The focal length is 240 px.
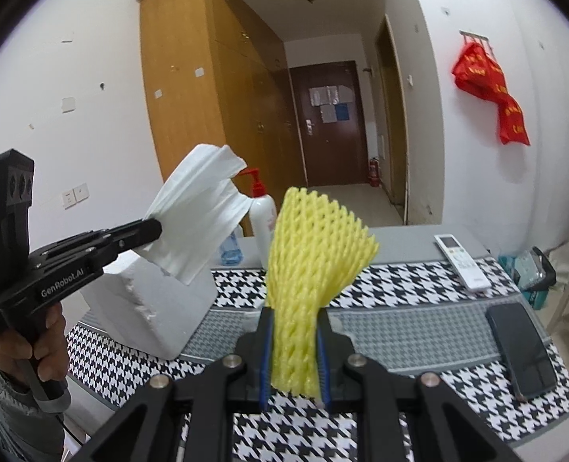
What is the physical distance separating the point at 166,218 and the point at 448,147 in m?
1.38

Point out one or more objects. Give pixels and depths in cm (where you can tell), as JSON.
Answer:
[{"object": "small blue spray bottle", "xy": [230, 248], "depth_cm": 53.1}, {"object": "tissue", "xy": [196, 224], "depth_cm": 21.0}, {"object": "white remote", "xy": [462, 262], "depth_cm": 35.2}, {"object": "yellow foam fruit net", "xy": [313, 268]}, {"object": "black phone", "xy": [521, 355]}, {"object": "houndstooth cloth", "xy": [392, 327], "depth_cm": 29.2}]

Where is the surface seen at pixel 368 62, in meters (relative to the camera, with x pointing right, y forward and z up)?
(1.190, 2.804, 2.541)

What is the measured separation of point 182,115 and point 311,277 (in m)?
1.69

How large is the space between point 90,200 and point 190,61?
3.494 feet

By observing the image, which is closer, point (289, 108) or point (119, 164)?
point (119, 164)

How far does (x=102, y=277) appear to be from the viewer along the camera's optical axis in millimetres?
244

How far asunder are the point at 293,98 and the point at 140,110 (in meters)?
2.72

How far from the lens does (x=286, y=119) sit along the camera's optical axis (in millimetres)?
3032

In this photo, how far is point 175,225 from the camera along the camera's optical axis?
0.19 m

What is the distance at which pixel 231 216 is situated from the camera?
238mm

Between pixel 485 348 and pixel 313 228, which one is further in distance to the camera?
pixel 485 348

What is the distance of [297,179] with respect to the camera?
3.39m

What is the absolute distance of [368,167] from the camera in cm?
368.0

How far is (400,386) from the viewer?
0.193 ft

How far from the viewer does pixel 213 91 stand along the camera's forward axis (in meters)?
1.31

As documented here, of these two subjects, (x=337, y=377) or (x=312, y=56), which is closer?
(x=337, y=377)

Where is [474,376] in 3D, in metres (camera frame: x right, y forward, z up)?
(0.223, 0.180, -0.166)
